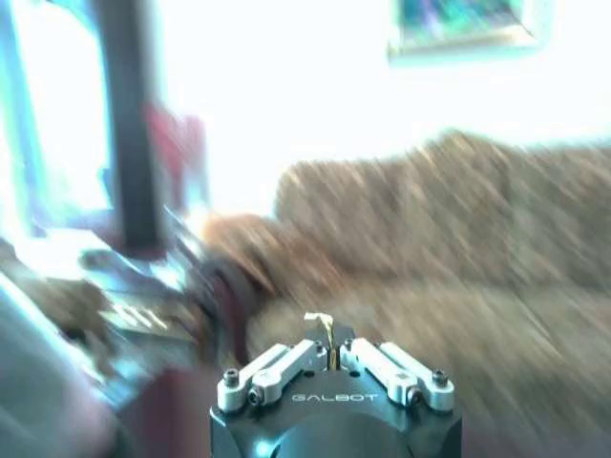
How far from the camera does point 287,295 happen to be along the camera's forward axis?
1.09 m

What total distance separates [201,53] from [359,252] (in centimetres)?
129.7

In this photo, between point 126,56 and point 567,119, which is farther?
point 126,56

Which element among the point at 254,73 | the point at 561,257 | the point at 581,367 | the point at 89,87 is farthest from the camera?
the point at 89,87

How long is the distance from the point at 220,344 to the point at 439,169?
3.082ft

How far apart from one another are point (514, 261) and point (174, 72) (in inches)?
77.13

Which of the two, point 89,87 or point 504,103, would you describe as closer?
point 504,103

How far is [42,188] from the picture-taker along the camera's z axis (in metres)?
2.19

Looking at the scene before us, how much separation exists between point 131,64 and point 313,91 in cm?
132.6

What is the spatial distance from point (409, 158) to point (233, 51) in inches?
42.84

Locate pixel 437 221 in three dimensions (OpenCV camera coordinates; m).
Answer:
(0.494, -0.030, 1.192)

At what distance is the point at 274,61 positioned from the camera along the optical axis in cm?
162.8

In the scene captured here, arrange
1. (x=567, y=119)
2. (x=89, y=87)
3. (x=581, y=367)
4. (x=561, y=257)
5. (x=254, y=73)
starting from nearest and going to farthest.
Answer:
(x=581, y=367) → (x=561, y=257) → (x=567, y=119) → (x=254, y=73) → (x=89, y=87)

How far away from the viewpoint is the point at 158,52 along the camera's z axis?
1972 mm

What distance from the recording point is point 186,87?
1.89 meters

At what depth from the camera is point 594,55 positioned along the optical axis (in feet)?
3.79

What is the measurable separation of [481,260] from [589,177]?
0.38m

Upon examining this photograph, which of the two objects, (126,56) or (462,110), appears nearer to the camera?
(462,110)

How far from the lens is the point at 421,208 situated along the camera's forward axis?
1219mm

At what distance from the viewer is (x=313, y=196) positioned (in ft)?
4.54

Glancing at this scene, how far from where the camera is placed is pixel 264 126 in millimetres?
1694

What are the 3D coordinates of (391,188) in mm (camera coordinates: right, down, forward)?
(340, -136, 1281)

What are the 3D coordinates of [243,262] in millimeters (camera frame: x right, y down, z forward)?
(-229, 80, 1082)
